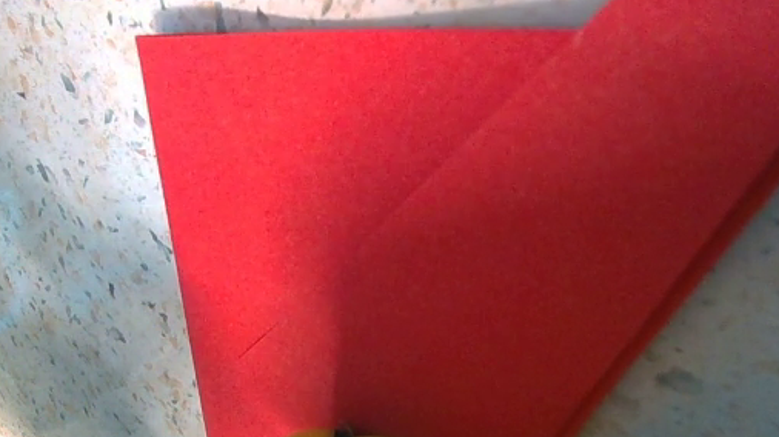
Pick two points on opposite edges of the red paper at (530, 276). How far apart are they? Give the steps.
True span ~ 4.5 cm
Opposite edges: (473, 31), (568, 435)
Span in pixels = sqrt((568 - 473)**2 + (435 - 31)**2) = 415 px
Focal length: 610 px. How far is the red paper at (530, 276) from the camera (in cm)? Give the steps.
Depth = focal length * true span / span in pixels = 610 * 4.5 / 415 = 6.6 cm
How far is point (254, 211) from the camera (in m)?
0.086
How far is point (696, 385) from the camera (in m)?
0.057
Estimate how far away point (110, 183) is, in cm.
11.2
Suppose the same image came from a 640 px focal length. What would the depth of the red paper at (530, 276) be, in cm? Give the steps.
Depth = focal length * true span / span in pixels = 640 * 4.5 / 415 = 6.9 cm
